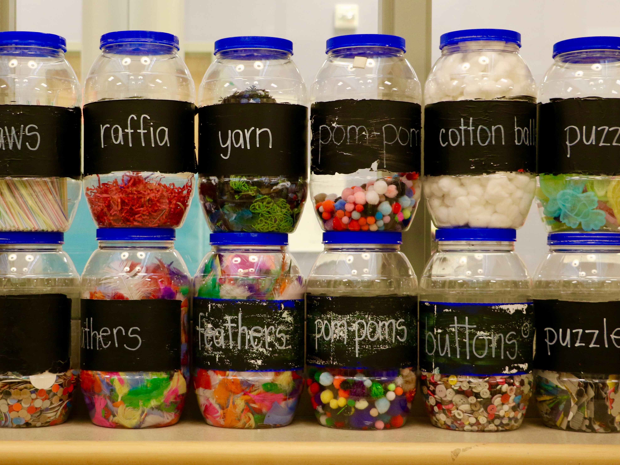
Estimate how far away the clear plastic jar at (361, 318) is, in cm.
116.9
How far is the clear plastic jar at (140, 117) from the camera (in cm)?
117.8
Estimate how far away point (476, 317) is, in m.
1.16
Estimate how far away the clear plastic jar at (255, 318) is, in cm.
116.2
